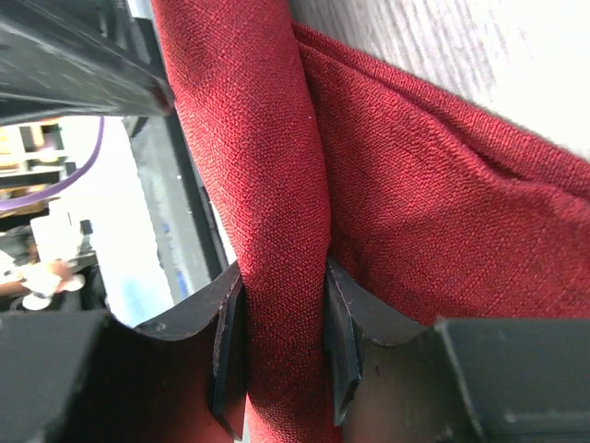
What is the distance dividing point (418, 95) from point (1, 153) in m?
2.79

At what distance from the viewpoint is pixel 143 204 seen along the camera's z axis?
1.200 feet

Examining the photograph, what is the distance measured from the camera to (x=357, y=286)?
0.345 ft

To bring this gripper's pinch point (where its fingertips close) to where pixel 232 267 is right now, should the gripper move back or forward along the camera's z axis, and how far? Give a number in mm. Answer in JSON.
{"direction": "back", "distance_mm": 27}

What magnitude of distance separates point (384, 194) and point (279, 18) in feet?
0.21

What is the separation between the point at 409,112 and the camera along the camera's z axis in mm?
104

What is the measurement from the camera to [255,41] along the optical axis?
0.11 metres

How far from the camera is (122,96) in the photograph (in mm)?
91

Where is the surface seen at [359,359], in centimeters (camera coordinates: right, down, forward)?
(1.2, 2.6, 6.7)

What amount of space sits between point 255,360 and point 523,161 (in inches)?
3.56

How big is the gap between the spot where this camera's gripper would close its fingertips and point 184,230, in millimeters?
163

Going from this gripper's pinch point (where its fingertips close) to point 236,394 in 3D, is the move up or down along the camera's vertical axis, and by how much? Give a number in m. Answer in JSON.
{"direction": "down", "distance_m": 0.026}

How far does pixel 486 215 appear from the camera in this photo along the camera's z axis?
93 mm

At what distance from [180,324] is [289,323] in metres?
0.04

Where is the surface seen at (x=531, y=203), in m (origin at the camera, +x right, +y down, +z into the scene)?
(0.055, -0.004, 0.084)

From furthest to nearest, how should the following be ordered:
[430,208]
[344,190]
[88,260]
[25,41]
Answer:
[88,260] > [344,190] > [430,208] > [25,41]

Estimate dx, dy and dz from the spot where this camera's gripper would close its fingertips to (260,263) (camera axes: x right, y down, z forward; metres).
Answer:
(-0.008, -0.006, -0.043)

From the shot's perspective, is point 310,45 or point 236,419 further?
point 310,45

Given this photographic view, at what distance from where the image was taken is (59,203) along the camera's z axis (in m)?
0.91

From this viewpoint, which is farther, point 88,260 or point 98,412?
point 88,260

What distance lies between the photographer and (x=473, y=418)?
31mm

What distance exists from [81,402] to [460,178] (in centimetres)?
9.3

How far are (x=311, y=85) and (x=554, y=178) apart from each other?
8.2 centimetres

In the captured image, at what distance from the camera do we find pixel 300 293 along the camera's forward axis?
0.356 ft

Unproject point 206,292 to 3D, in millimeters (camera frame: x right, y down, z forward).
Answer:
(-25, 20, 99)

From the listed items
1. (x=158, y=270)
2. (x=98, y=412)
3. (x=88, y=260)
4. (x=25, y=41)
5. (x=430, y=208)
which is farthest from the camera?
(x=88, y=260)
